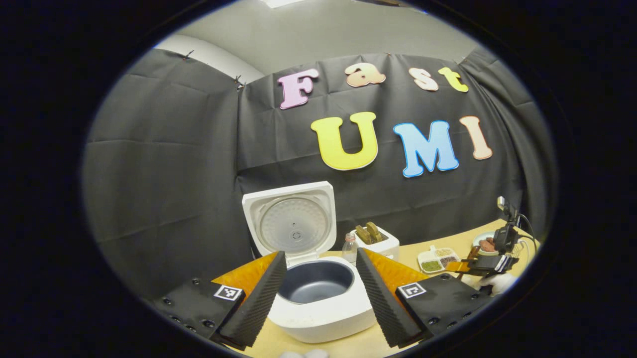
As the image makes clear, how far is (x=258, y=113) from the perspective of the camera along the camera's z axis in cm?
95.5

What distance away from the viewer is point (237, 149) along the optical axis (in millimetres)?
955

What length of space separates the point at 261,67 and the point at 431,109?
2.783 meters

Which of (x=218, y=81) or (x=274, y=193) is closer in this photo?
(x=274, y=193)

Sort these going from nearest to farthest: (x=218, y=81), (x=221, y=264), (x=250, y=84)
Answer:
(x=221, y=264)
(x=218, y=81)
(x=250, y=84)

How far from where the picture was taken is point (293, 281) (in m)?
0.421

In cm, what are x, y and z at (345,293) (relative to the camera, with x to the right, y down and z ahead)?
(6.2, 30.0, 27.7)

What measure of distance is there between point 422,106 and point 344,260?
987 mm

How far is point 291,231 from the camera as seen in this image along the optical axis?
0.459 m

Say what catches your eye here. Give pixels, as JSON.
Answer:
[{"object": "toaster", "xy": [375, 241]}, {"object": "rice cooker", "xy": [318, 299]}]

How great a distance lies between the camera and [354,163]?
80.6 centimetres

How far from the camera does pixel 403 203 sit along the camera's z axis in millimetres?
752

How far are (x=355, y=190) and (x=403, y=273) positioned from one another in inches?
29.34

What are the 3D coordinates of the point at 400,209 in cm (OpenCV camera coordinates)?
(43.8, 17.7, 75.7)

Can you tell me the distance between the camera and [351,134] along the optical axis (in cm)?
81.7

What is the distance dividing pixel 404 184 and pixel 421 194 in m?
0.118

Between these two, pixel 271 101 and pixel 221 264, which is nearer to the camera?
pixel 221 264

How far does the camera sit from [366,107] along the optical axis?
2.618 ft
